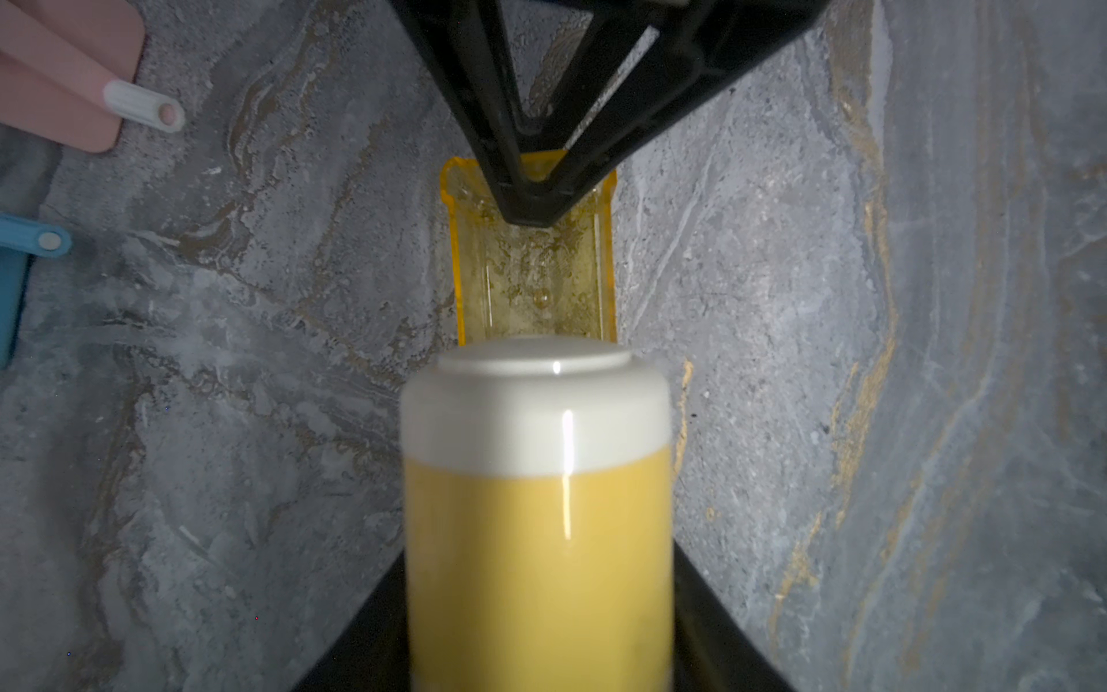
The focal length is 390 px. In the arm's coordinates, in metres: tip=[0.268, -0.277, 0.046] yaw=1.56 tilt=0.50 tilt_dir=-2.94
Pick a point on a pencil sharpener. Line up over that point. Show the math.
Pencil sharpener: at (537, 516)
Spot straight below the gripper: (559, 487)
Error right in the image ≈ 0.003 m
Error up in the image ≈ 0.023 m, after correcting for the viewing angle (in raw pixels, the point is below the landing spot)
Image right, in the arm's axes = (cos(yaw), sin(yaw)) = (cos(1.56), sin(1.56)) = (0.011, 1.000)
Image up, in the arm's axes = (-sin(yaw), cos(yaw)) = (-1.000, 0.011)
Move = error right · image right + error up · image up = 0.003 · (0.011, 1.000) + 0.023 · (-1.000, 0.011) = (-0.023, 0.003) m
New position = tip + move = (0.268, -0.277) + (-0.023, 0.003) = (0.245, -0.274) m
Length of the move = √((-0.023)² + 0.003²) = 0.023 m
Lined up before the move (within 0.02 m)? 0.023 ≥ 0.02, so no
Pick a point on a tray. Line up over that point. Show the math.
Tray: at (532, 282)
Spot straight below the gripper: (559, 487)
Error right in the image ≈ -0.009 m
Error up in the image ≈ 0.066 m
Image right, in the arm's axes = (cos(yaw), sin(yaw)) = (cos(1.56), sin(1.56)) = (0.011, 1.000)
Image up, in the arm's axes = (-sin(yaw), cos(yaw)) = (-1.000, 0.011)
Move = error right · image right + error up · image up = -0.009 · (0.011, 1.000) + 0.066 · (-1.000, 0.011) = (-0.066, -0.008) m
New position = tip + move = (0.268, -0.277) + (-0.066, -0.008) = (0.202, -0.285) m
Length of the move = √((-0.066)² + (-0.008)²) = 0.066 m
Lined up before the move (within 0.02 m)? 0.066 ≥ 0.02, so no
